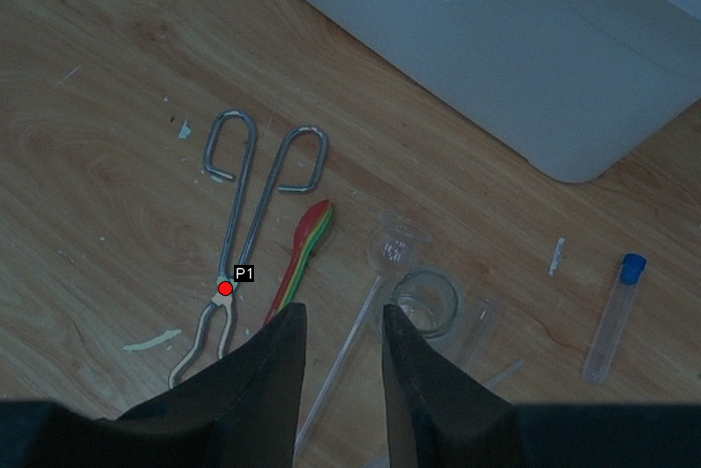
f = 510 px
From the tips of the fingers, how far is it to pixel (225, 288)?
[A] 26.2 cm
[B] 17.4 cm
[B] 17.4 cm
